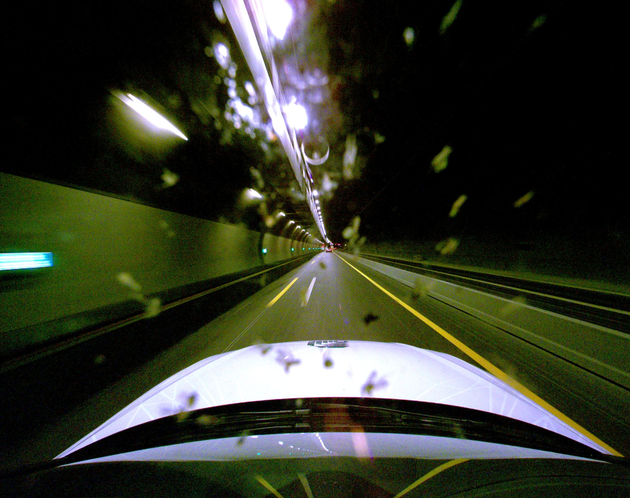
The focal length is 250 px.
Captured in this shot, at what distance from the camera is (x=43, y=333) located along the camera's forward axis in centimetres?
466

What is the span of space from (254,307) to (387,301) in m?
3.58

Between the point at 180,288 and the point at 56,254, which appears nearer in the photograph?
the point at 56,254

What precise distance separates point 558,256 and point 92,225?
1746cm

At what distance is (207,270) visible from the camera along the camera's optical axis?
13.0 meters

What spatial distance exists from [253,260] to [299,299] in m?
14.3

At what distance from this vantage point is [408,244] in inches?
1258

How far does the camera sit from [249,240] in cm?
2019

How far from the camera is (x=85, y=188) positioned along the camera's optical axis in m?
6.42

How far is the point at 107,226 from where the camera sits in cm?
734

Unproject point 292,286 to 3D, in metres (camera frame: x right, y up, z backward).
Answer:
(-0.86, -1.46, -9.87)

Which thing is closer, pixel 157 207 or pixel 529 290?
pixel 529 290

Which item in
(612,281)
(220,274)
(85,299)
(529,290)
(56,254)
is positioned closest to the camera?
(56,254)

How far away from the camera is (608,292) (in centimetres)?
727

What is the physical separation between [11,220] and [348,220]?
5443 centimetres

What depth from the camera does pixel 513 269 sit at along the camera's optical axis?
13195 millimetres

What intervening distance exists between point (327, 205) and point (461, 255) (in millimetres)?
21821

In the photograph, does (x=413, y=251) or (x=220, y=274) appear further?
(x=413, y=251)

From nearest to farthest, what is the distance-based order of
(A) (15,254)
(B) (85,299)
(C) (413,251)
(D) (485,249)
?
(A) (15,254)
(B) (85,299)
(D) (485,249)
(C) (413,251)

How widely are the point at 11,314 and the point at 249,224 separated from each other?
14.4 m

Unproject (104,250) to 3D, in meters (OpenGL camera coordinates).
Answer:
(-5.91, -0.05, -7.25)

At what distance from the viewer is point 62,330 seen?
4.72 m

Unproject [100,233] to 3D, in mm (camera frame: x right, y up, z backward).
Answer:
(-5901, 437, -7105)
